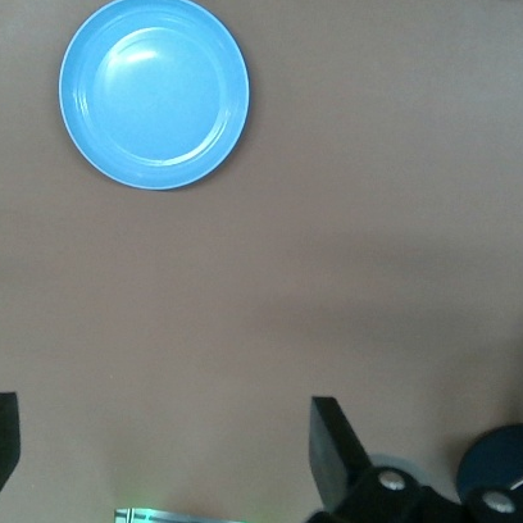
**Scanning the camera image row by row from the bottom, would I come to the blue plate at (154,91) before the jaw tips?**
No.

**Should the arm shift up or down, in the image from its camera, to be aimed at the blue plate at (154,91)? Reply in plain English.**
Camera frame says up.

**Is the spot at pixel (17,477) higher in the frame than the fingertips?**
No.

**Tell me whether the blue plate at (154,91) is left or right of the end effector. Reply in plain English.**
It's left for the blue plate at (154,91).

